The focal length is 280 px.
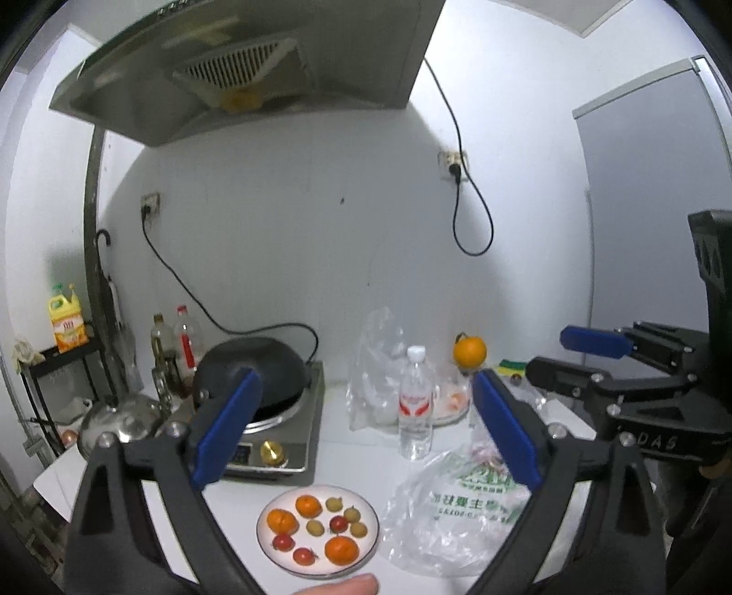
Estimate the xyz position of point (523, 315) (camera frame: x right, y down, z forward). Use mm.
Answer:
(525, 64, 816)

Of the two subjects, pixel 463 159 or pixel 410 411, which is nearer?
pixel 410 411

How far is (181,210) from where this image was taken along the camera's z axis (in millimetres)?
742

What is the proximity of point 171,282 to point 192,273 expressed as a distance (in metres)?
0.099

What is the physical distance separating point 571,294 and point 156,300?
1.477 metres

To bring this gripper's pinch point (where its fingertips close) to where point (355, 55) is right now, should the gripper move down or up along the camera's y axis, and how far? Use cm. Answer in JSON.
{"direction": "up", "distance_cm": 58.3}

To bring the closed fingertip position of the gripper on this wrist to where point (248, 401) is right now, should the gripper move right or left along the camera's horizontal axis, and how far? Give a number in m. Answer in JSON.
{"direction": "left", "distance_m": 0.047}

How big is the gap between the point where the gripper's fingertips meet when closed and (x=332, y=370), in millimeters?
734

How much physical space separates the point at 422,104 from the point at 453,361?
81.6 centimetres

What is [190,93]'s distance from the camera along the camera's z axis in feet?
1.684

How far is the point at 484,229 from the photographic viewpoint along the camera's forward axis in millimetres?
773

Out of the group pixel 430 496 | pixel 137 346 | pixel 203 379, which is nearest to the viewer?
pixel 430 496

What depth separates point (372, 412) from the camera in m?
0.584

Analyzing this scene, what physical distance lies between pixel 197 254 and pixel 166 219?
0.190 m

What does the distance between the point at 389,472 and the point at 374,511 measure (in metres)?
0.129

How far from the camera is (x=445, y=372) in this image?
59.3 centimetres

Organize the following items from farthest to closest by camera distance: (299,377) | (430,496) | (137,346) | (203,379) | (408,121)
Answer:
(137,346) > (408,121) > (299,377) > (203,379) > (430,496)

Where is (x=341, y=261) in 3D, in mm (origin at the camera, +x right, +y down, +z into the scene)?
(-61, -96, 782)

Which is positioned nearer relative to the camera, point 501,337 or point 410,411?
point 410,411

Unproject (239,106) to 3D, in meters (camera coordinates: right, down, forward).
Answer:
(-0.316, -0.479, 0.541)

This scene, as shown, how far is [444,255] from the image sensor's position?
0.783m

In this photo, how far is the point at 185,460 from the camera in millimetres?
61

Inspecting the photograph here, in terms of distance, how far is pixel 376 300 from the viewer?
0.801 meters

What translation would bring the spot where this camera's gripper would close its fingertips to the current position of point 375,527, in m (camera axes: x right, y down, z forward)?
(0.017, 0.290, 0.162)

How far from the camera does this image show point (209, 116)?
660mm

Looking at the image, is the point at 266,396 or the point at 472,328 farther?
the point at 472,328

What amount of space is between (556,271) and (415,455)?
755 mm
